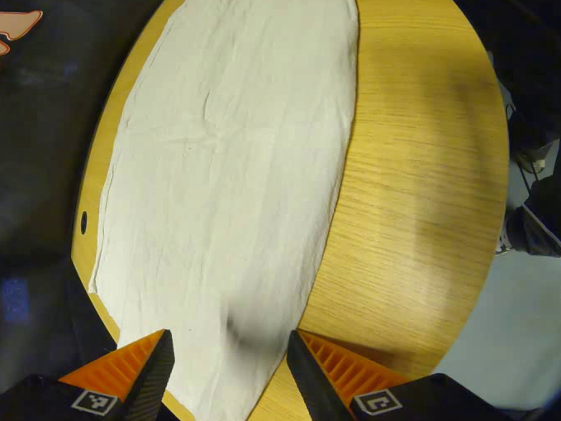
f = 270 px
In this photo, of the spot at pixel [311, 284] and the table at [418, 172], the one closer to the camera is the table at [418, 172].
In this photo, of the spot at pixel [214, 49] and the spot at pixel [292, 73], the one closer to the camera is the spot at pixel [292, 73].
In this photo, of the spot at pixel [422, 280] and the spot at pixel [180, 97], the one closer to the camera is the spot at pixel [422, 280].
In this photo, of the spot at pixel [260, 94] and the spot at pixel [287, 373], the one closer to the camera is the spot at pixel [287, 373].
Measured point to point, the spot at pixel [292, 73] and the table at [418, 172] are 3.9 in apart.
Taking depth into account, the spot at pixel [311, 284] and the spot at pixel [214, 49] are 9.5 in apart.
